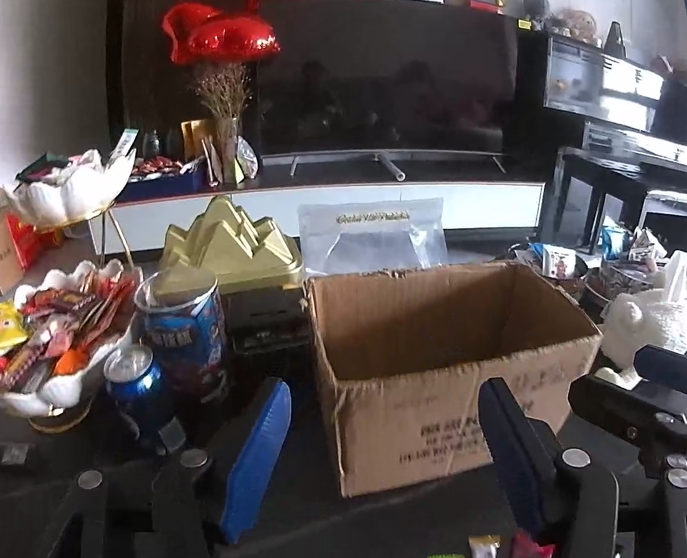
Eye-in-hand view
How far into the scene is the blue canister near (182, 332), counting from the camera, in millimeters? 356 mm.
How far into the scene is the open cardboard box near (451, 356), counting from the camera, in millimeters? 430 mm.
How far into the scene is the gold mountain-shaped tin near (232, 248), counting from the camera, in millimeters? 473 mm.
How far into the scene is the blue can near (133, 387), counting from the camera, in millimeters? 294 mm.
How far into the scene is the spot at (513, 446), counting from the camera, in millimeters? 84 mm.
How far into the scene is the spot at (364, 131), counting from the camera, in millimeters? 1583 mm.
